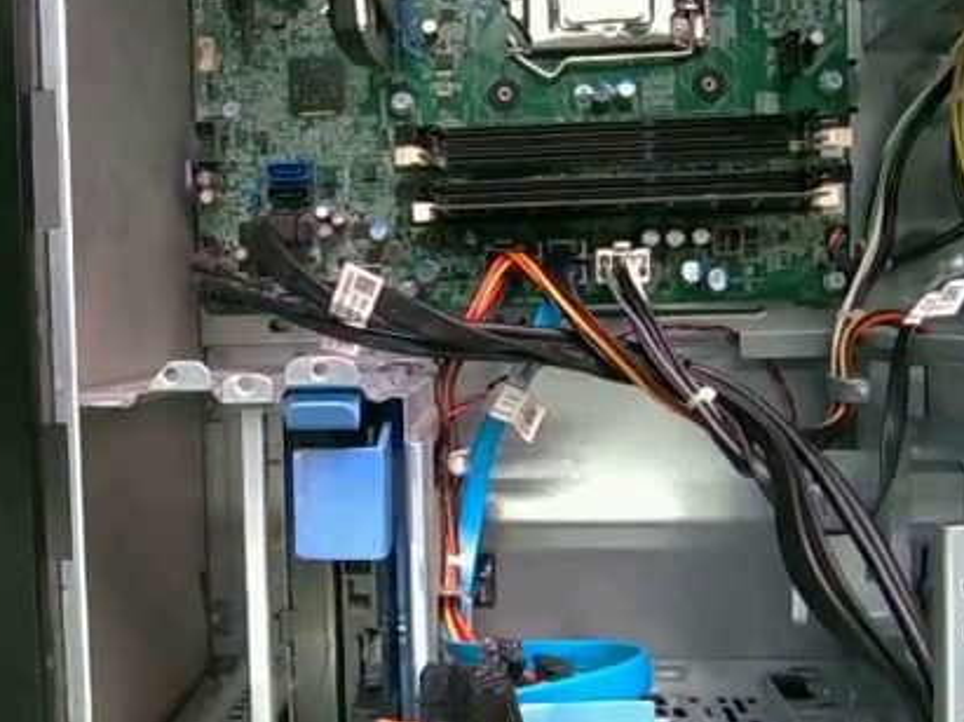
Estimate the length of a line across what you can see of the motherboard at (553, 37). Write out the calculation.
Real size ≈ 24.4 cm
Edge pixels: (195, 37), (847, 37)
Size in pixels = 847 - 195 = 652 px
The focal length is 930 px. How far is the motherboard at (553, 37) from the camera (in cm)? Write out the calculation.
Depth = focal length × real size / size in pixels = 930 × 24.4 / 652 = 34.8 cm
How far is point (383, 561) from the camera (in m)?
0.222
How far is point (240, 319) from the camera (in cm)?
37.0
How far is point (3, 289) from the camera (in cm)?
20.6
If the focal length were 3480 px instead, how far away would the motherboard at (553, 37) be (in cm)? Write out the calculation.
Depth = focal length × real size / size in pixels = 3480 × 24.4 / 652 = 130.2 cm
